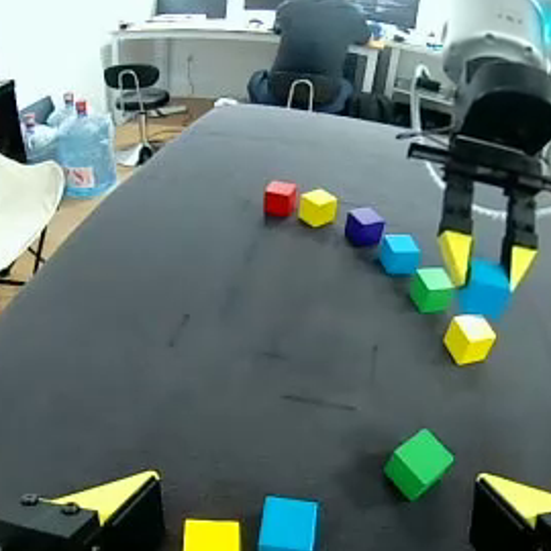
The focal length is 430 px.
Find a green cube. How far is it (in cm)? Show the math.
Position in the image: (421, 458)
Edges: (396, 485), (440, 442)
Size in pixels = √((440 - 396)² + (485 - 442)²) = 62 px
Real size ≈ 4.0 cm
Depth = focal length × real size / size in pixels = 430 × 4.0 / 62 = 27.7 cm
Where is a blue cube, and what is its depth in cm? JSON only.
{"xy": [288, 523], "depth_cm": 22.1}
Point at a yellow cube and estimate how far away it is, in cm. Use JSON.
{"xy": [470, 335], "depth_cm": 34.3}
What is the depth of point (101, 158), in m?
1.78
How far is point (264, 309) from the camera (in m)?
0.38
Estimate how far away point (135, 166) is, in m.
2.12
